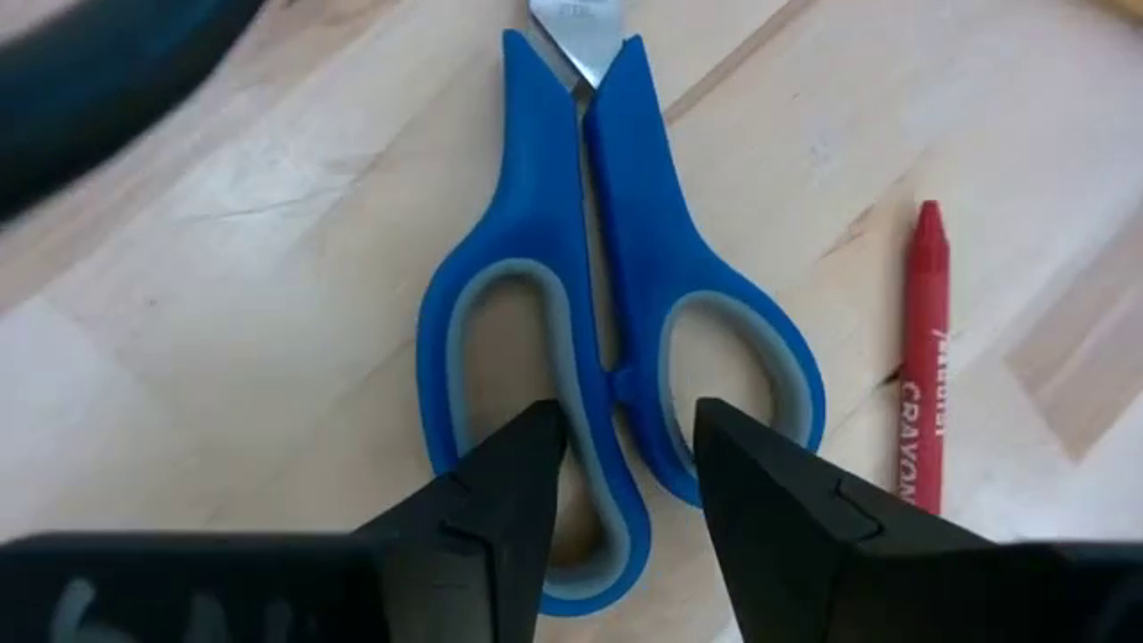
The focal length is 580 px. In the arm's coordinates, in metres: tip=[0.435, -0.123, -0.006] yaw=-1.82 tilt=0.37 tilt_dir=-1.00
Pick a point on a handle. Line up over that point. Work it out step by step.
Handle: at (617, 383)
Going straight down, the gripper lands at: (628, 428)
Gap right in the picture ≈ -0.005 m
Gap up in the picture ≈ 0.010 m
Picture right, in the arm's axes = (cos(yaw), sin(yaw)) = (cos(-1.82), sin(-1.82)) = (-0.247, -0.969)
Picture up, in the arm's axes = (-sin(yaw), cos(yaw)) = (0.969, -0.247)
Move = gap right × picture right + gap up × picture up = -0.005 × (-0.247, -0.969) + 0.010 × (0.969, -0.247) = (0.011, 0.002) m
Target = tip + move = (0.435, -0.123) + (0.011, 0.002) = (0.446, -0.121) m
Distance to move = √(0.011² + 0.002²) = 0.011 m
Already lined up (within 0.02 m)? 0.011 < 0.02, so yes
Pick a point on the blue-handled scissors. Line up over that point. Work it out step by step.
Blue-handled scissors: at (654, 250)
Going straight down, the gripper lands at: (628, 428)
Gap right in the picture ≈ 0.001 m
Gap up in the picture ≈ 0.033 m
Picture right, in the arm's axes = (cos(yaw), sin(yaw)) = (cos(-1.82), sin(-1.82)) = (-0.247, -0.969)
Picture up, in the arm's axes = (-sin(yaw), cos(yaw)) = (0.969, -0.247)
Move = gap right × picture right + gap up × picture up = 0.001 × (-0.247, -0.969) + 0.033 × (0.969, -0.247) = (0.032, -0.009) m
Target = tip + move = (0.435, -0.123) + (0.032, -0.009) = (0.467, -0.132) m
Distance to move = √(0.032² + (-0.009)²) = 0.033 m
Already lined up (within 0.02 m)? 0.033 ≥ 0.02, so no
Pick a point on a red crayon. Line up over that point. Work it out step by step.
Red crayon: at (924, 359)
Going straight down, the gripper lands at: (628, 428)
Gap right in the picture ≈ 0.058 m
Gap up in the picture ≈ 0.012 m
Picture right, in the arm's axes = (cos(yaw), sin(yaw)) = (cos(-1.82), sin(-1.82)) = (-0.247, -0.969)
Picture up, in the arm's axes = (-sin(yaw), cos(yaw)) = (0.969, -0.247)
Move = gap right × picture right + gap up × picture up = 0.058 × (-0.247, -0.969) + 0.012 × (0.969, -0.247) = (-0.003, -0.059) m
Target = tip + move = (0.435, -0.123) + (-0.003, -0.059) = (0.432, -0.182) m
Distance to move = √((-0.003)² + (-0.059)²) = 0.059 m
Already lined up (within 0.02 m)? 0.059 ≥ 0.02, so no
